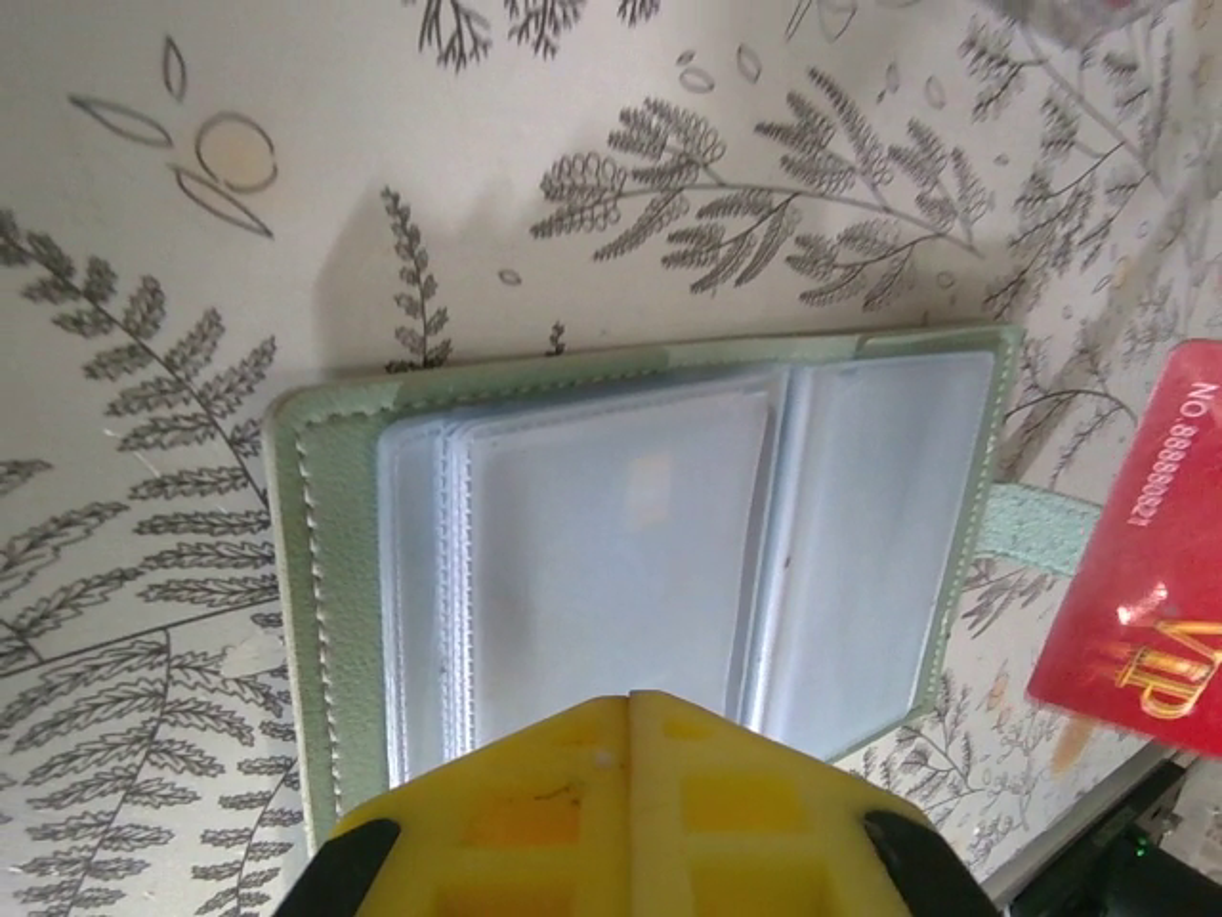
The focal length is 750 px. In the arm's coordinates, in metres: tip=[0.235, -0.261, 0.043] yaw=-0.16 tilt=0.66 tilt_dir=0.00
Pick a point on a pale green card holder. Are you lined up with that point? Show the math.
Pale green card holder: at (319, 430)
Where the gripper would land if lowered vertically: (556, 667)
Offset right in the picture ≈ -0.026 m
Offset up in the picture ≈ 0.040 m
Picture right, in the arm's axes = (cos(yaw), sin(yaw)) = (cos(-0.16), sin(-0.16)) = (0.987, -0.159)
Picture up, in the arm's axes = (-sin(yaw), cos(yaw)) = (0.159, 0.987)
Move = offset right × picture right + offset up × picture up = -0.026 × (0.987, -0.159) + 0.040 × (0.159, 0.987) = (-0.019, 0.044) m
New position = tip + move = (0.235, -0.261) + (-0.019, 0.044) = (0.216, -0.217) m
Distance to move = √((-0.019)² + 0.044²) = 0.048 m
Lined up (within 0.02 m)? 0.048 ≥ 0.02, so no
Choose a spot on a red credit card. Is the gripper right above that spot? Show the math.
Red credit card: at (1131, 658)
Where the gripper would land if lowered vertically: (556, 667)
Offset right in the picture ≈ 0.095 m
Offset up in the picture ≈ -0.016 m
Picture right, in the arm's axes = (cos(yaw), sin(yaw)) = (cos(-0.16), sin(-0.16)) = (0.987, -0.159)
Picture up, in the arm's axes = (-sin(yaw), cos(yaw)) = (0.159, 0.987)
Move = offset right × picture right + offset up × picture up = 0.095 × (0.987, -0.159) + (-0.016) × (0.159, 0.987) = (0.091, -0.031) m
New position = tip + move = (0.235, -0.261) + (0.091, -0.031) = (0.326, -0.292) m
Distance to move = √(0.091² + (-0.031)²) = 0.096 m
Lined up (within 0.02 m)? 0.096 ≥ 0.02, so no
